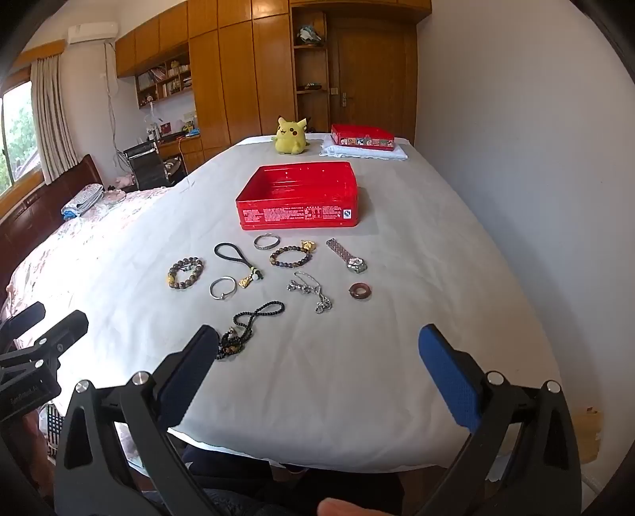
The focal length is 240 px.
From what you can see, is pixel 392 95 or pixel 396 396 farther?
pixel 392 95

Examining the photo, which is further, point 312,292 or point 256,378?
point 312,292

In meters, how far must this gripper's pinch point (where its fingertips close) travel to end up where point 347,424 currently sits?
0.156

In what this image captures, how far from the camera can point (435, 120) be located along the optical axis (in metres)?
1.824

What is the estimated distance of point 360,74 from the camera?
2.181 metres

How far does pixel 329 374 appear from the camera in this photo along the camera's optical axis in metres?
0.255

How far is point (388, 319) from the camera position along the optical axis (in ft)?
1.015

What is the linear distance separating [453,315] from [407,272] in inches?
4.19

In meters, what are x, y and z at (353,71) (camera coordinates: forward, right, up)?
(2.159, 0.396, 2.161)

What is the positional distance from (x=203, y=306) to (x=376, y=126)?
9.639 feet

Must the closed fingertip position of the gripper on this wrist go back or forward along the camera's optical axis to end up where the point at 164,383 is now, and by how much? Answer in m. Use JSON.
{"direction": "back", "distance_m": 0.068}

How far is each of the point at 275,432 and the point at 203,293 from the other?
9.50 inches

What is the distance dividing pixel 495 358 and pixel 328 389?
0.737 feet

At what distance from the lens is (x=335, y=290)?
0.356m

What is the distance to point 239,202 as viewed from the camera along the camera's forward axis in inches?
17.95

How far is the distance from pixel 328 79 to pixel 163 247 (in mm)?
2443

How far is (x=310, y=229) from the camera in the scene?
1.590ft

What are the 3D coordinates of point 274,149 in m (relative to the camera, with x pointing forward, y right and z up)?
(1.005, -0.198, 0.496)

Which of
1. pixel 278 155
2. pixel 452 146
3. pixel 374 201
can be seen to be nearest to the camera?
pixel 374 201

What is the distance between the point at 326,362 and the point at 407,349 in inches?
3.99

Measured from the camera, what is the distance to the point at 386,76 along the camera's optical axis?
7.076 feet

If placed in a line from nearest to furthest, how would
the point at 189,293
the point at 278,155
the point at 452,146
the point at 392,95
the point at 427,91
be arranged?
the point at 189,293
the point at 278,155
the point at 452,146
the point at 427,91
the point at 392,95

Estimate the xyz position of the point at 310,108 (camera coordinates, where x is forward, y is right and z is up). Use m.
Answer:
(2.256, -0.086, 1.623)

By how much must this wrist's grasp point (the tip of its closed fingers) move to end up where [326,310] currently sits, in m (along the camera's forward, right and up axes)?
(0.198, 0.009, -0.032)

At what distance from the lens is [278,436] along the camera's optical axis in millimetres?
199

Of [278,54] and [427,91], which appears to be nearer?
[278,54]

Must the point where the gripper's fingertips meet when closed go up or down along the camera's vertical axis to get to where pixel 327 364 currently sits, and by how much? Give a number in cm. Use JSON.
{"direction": "down", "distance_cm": 8.4}
